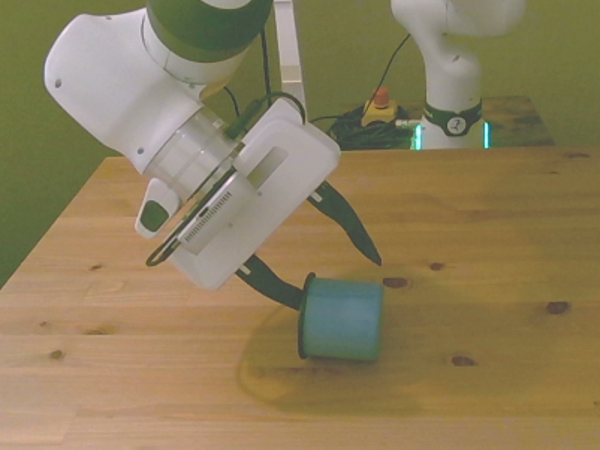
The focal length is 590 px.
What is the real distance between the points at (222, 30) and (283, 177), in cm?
13.9
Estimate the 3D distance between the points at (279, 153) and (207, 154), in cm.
6.3
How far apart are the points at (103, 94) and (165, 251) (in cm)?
15.9
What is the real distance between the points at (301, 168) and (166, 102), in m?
0.131
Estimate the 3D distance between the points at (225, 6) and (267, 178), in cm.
15.5
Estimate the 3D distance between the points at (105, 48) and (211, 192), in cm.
15.0
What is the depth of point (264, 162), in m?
0.535
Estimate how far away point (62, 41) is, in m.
0.490
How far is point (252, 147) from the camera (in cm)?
52.7
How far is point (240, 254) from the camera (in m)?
0.569
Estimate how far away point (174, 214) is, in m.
0.542
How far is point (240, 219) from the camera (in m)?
0.554
